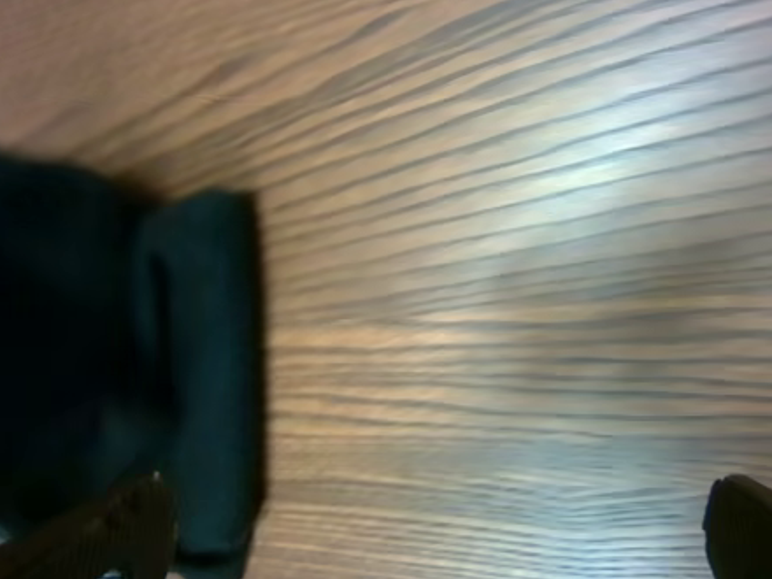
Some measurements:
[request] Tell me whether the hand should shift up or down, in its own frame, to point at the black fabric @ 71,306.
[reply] down
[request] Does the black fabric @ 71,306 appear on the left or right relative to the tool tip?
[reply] left
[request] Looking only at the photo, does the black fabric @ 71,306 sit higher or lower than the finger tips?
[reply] higher
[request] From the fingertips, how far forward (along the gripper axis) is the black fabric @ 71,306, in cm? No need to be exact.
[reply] 16 cm
